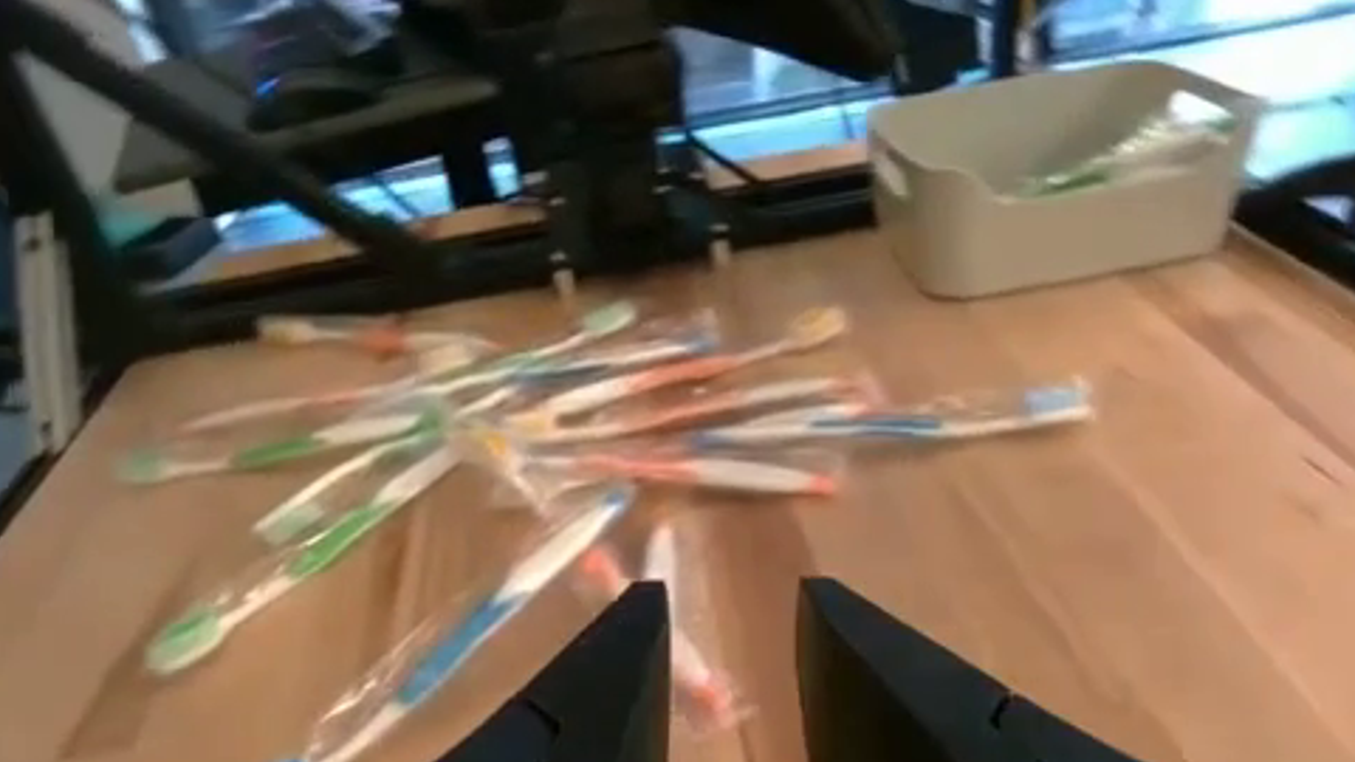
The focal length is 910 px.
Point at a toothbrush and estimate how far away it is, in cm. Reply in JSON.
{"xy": [193, 636], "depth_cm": 37.7}
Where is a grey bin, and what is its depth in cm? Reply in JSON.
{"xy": [964, 142], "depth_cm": 59.6}
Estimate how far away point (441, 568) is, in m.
0.398
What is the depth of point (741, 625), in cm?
34.7
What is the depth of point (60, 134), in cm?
56.0
